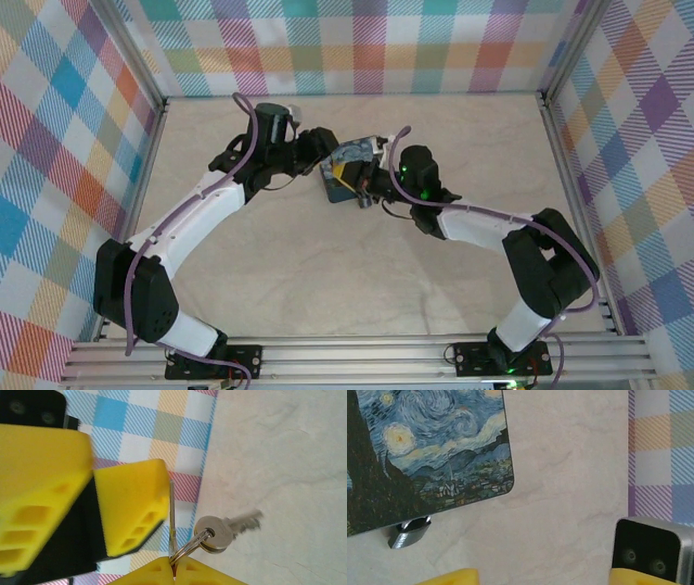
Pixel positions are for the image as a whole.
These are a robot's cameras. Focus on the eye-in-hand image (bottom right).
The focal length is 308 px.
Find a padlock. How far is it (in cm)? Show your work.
Position in the image: (409, 532)
Edges: (387, 541), (429, 524)
Apparent size = √((429 − 387)² + (541 − 524)²) = 45 px
Real size ≈ 3.9 cm
Distance from the camera = focal length × real size ÷ apparent size = 308 × 3.9 ÷ 45 = 26.7 cm
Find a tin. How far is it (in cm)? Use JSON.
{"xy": [397, 421], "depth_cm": 21.8}
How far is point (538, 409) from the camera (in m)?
0.465
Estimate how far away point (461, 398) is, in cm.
26.3
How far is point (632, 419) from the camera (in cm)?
80.6
